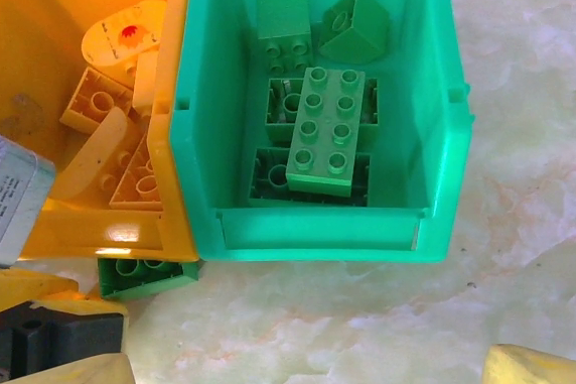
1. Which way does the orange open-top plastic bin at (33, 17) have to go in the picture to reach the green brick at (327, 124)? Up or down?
Down.
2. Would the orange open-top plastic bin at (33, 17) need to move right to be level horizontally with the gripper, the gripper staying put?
Yes.
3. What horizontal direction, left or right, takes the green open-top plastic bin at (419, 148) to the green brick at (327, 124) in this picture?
Left.
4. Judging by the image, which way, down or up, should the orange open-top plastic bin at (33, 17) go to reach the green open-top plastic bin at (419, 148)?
Down.
